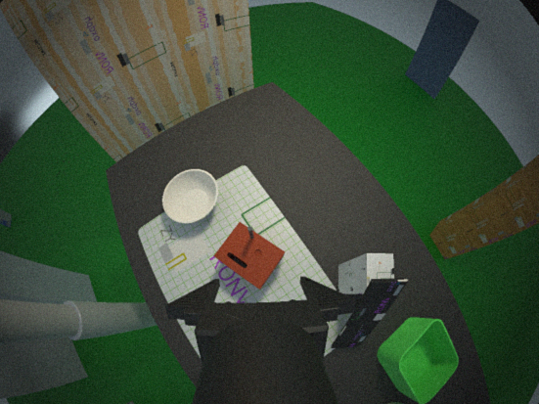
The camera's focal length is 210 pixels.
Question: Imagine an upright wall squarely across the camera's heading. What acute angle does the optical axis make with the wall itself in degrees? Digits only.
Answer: 24

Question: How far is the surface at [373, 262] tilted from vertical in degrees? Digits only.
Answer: 90

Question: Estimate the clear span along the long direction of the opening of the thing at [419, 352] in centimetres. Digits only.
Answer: 14

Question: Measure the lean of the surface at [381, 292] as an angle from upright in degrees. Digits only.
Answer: 39

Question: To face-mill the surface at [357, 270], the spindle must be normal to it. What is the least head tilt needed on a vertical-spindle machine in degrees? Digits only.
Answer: 90

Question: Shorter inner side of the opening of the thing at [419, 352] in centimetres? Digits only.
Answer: 10

